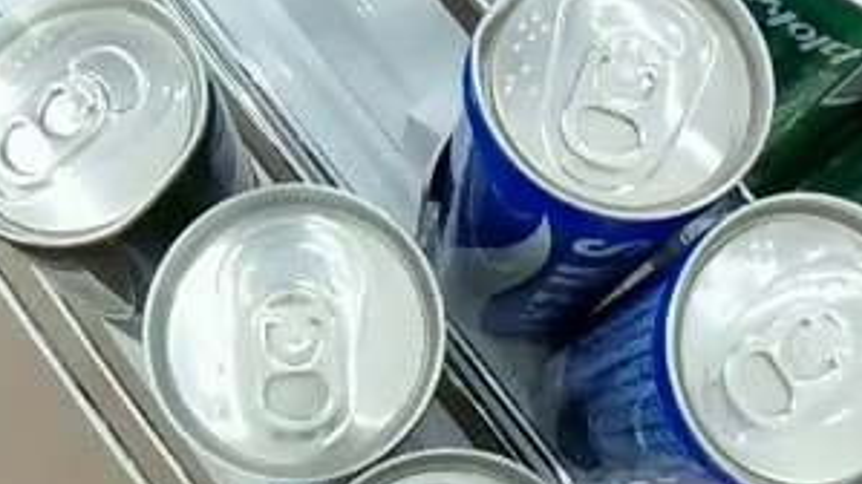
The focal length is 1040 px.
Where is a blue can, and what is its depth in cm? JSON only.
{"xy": [615, 116], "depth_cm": 16.8}
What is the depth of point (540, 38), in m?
0.172
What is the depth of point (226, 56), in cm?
30.7
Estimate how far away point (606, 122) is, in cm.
16.8
